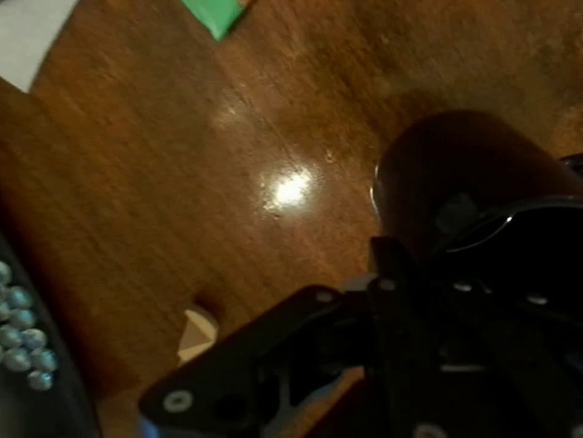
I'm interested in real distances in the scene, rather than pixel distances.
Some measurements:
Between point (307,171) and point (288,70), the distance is 63 millimetres.
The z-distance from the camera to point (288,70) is 269 millimetres.
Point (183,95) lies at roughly 279 millimetres from the camera.
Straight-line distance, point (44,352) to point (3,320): 36 millimetres.
